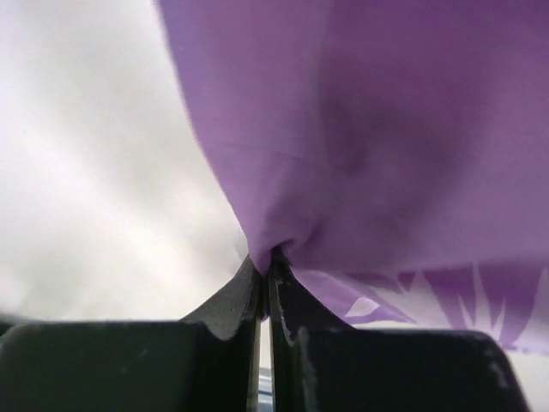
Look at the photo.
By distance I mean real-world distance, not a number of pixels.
The spot at pixel [140, 275] and the spot at pixel [115, 126] are 114mm apart.
The spot at pixel [45, 190] and the spot at pixel [389, 283] are 154mm apart.
The spot at pixel [226, 40] and the spot at pixel [299, 70] are 20mm apart.
Along the viewing axis, the spot at pixel [140, 275] lies beyond the spot at pixel [45, 190] by 50mm.
Judging by eye, the spot at pixel [299, 70] is 86mm from the camera.
Along the viewing axis, the spot at pixel [115, 126] lies beyond the spot at pixel [226, 40] by 21mm.
Relative to the camera, the spot at pixel [389, 283] sits at a depth of 142mm.
